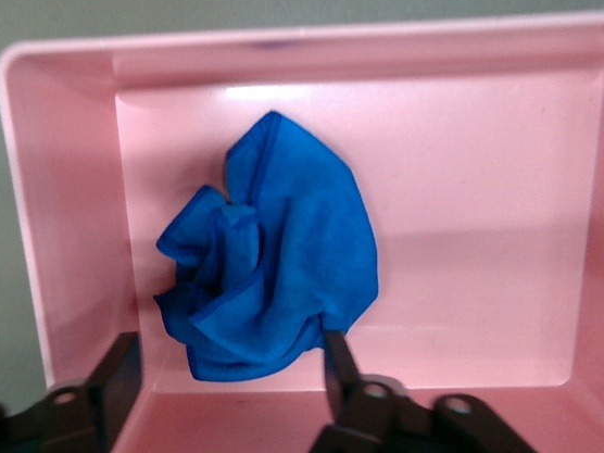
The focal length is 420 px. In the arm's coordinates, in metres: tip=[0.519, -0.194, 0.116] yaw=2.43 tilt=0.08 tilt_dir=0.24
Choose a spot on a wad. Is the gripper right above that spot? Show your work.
Wad: at (274, 256)
Where the gripper would land: (246, 268)
Gap right in the image ≈ 0.017 m
Gap up in the image ≈ 0.005 m
Image right, in the arm's axes = (cos(yaw), sin(yaw)) = (cos(2.43), sin(2.43)) = (-0.757, 0.653)
Image up, in the arm's axes = (-sin(yaw), cos(yaw)) = (-0.653, -0.757)
Move = gap right × image right + gap up × image up = 0.017 × (-0.757, 0.653) + 0.005 × (-0.653, -0.757) = (-0.016, 0.007) m
Target = tip + move = (0.519, -0.194) + (-0.016, 0.007) = (0.503, -0.187) m
Distance to move = √((-0.016)² + 0.007²) = 0.017 m
Lined up (within 0.02 m)? 0.017 < 0.02, so yes
